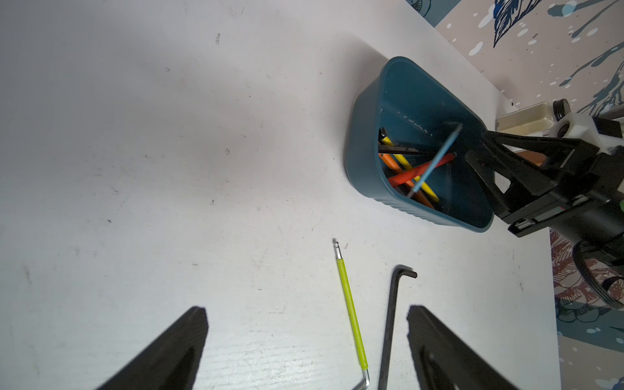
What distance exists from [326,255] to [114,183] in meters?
0.205

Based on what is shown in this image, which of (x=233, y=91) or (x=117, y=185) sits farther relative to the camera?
(x=233, y=91)

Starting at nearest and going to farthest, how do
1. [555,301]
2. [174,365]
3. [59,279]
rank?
[174,365]
[59,279]
[555,301]

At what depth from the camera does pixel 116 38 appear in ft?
0.598

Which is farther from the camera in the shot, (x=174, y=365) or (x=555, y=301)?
(x=555, y=301)

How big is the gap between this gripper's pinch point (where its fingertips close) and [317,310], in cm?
16.3

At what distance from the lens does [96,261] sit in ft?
0.527

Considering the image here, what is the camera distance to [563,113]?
41.7 cm

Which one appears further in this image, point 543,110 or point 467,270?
point 543,110

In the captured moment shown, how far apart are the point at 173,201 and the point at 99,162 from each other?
2.25 inches

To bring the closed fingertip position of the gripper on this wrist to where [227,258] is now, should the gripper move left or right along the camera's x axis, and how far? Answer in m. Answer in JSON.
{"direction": "left", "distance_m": 0.075}

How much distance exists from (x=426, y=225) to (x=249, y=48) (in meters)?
0.338

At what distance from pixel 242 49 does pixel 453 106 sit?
28.8 centimetres

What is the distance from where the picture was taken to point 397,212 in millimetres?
318

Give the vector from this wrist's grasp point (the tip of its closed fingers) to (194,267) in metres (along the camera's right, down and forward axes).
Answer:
(-0.099, 0.012, 0.095)

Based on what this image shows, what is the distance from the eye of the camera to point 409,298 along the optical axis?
1.016ft

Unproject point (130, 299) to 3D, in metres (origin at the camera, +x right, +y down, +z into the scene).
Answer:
(-0.136, 0.078, 0.167)

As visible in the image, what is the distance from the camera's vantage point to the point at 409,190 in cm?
31.6

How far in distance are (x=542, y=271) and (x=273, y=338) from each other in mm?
703

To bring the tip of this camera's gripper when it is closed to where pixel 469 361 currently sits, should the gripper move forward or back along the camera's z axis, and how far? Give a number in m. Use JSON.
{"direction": "back", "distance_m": 0.031}

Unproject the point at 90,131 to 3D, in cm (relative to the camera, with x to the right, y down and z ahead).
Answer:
(-16.7, -4.2, 16.7)

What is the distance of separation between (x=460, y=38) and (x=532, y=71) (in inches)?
8.58

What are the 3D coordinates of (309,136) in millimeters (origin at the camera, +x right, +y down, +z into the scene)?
(2, -60, 262)

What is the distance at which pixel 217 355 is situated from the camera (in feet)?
0.625

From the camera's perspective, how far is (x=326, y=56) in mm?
289

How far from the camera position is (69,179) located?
0.159 metres

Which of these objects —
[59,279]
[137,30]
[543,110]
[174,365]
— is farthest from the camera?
[543,110]
